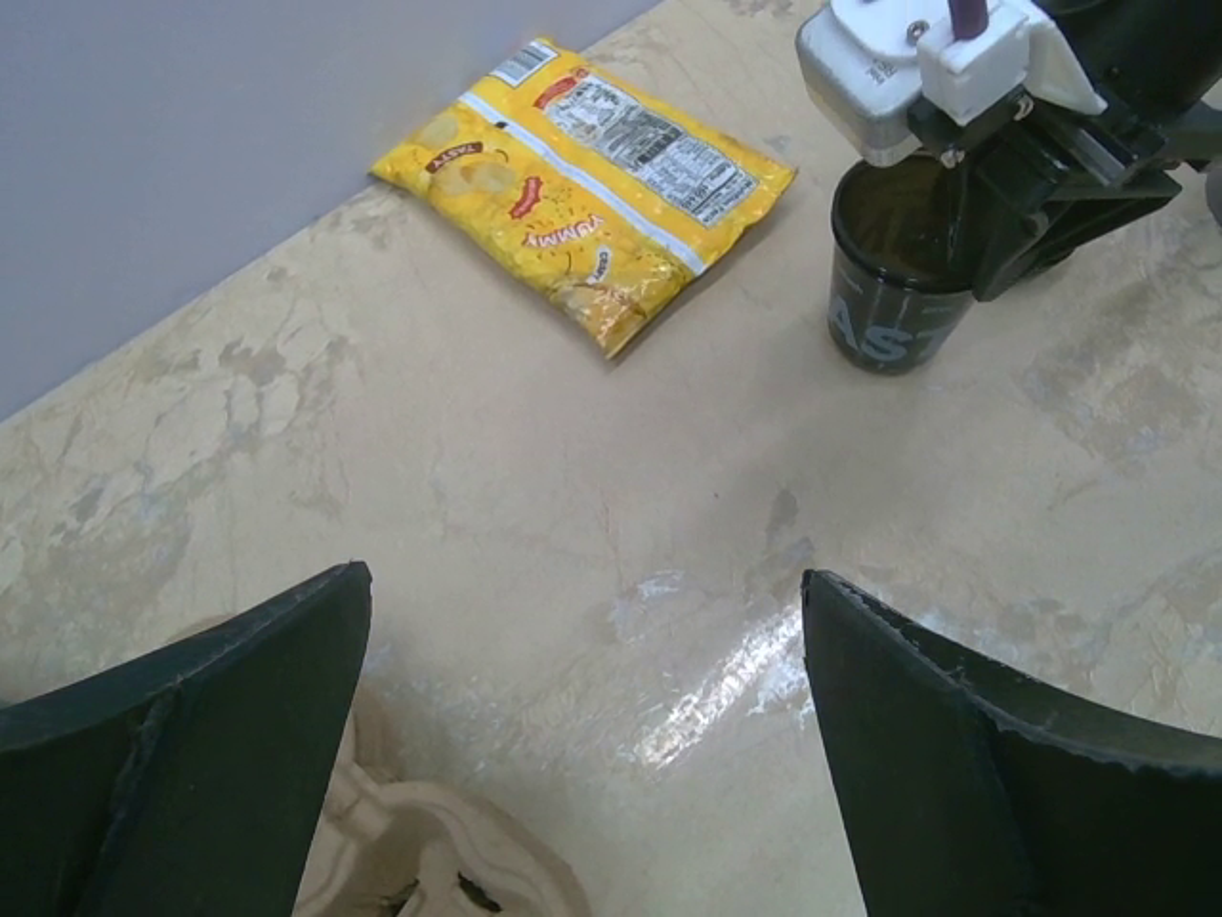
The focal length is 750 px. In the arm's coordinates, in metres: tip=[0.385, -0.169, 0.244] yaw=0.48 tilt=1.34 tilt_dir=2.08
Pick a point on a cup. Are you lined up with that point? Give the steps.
Cup: at (902, 295)
Going straight down, the gripper lands at: (658, 749)
Gap right in the picture ≈ 0.126 m
Gap up in the picture ≈ 0.185 m
Picture right, in the arm's axes = (cos(yaw), sin(yaw)) = (cos(0.48), sin(0.48)) = (0.887, 0.462)
Picture up, in the arm's axes = (-sin(yaw), cos(yaw)) = (-0.462, 0.887)
Move = gap right × picture right + gap up × picture up = 0.126 × (0.887, 0.462) + 0.185 × (-0.462, 0.887) = (0.026, 0.222) m
Target = tip + move = (0.385, -0.169) + (0.026, 0.222) = (0.411, 0.053) m
Length of the move = √(0.026² + 0.222²) = 0.224 m
Lined up (within 0.02 m)? 0.224 ≥ 0.02, so no
